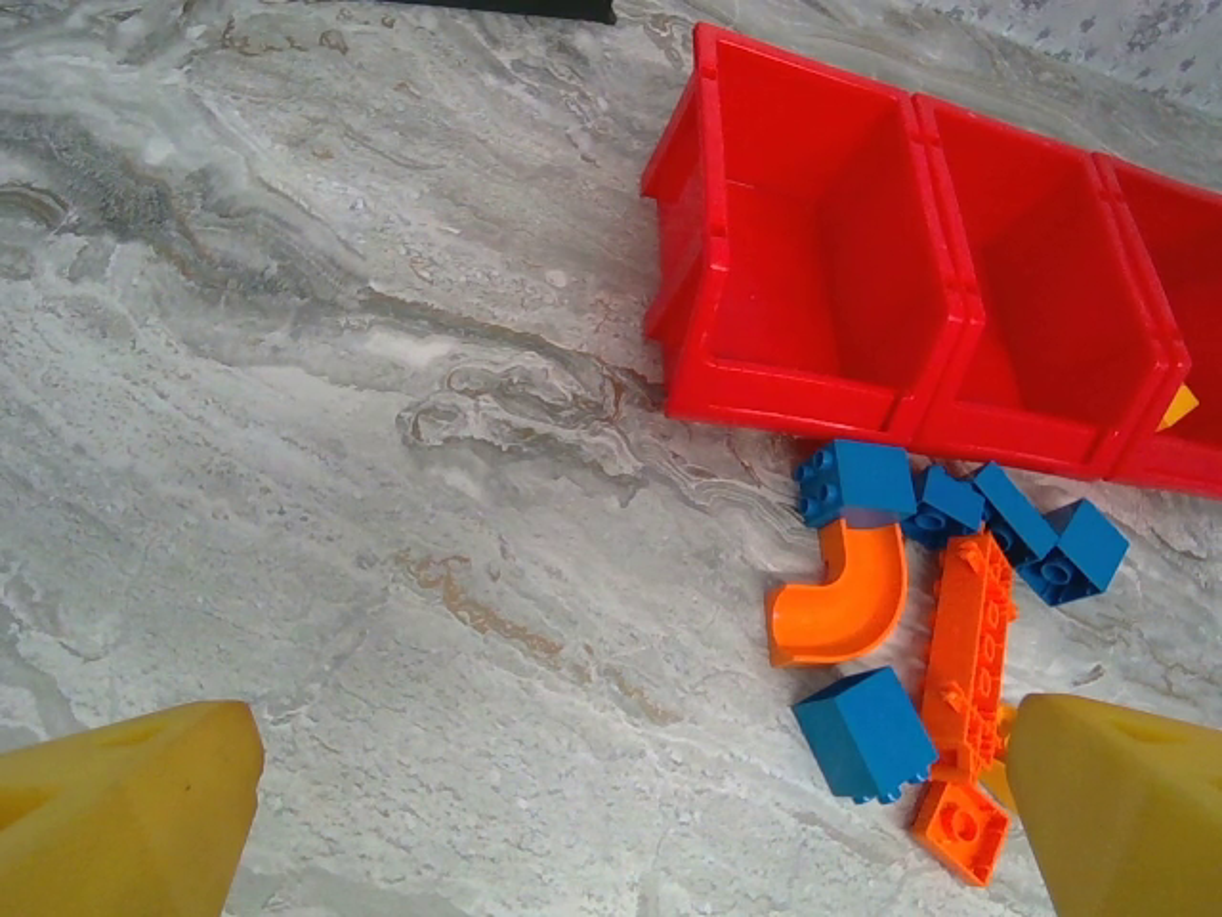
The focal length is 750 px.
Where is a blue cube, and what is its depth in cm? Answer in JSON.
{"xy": [869, 730], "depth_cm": 28.2}
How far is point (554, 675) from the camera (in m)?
0.282
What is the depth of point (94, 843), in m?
0.067
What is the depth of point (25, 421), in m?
0.258
